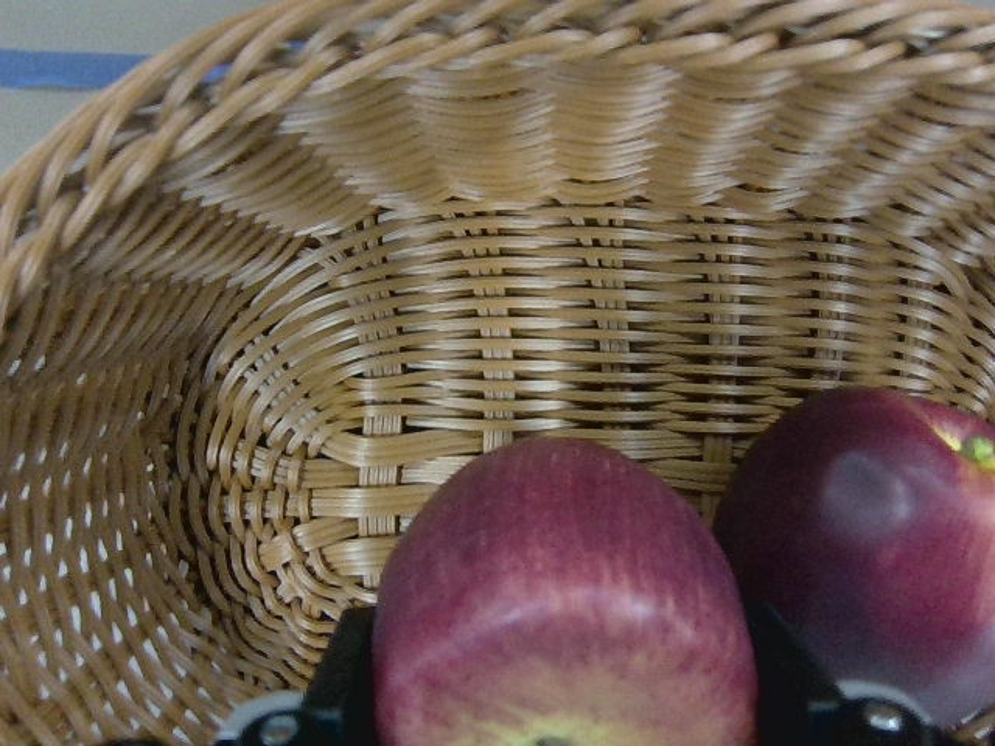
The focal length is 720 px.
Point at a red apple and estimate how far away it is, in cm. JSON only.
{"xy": [557, 606], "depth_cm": 11.7}
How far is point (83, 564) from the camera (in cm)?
18.1
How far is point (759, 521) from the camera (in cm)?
17.8
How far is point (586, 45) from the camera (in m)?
0.135
